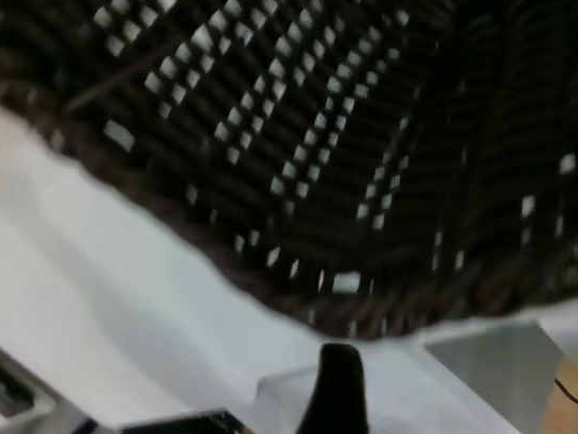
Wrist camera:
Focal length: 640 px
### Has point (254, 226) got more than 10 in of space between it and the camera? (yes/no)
no

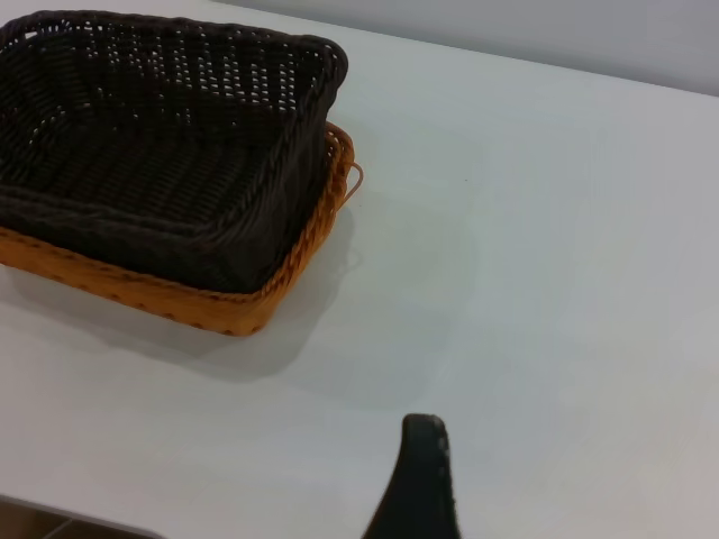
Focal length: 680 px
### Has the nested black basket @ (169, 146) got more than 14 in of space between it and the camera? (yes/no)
yes

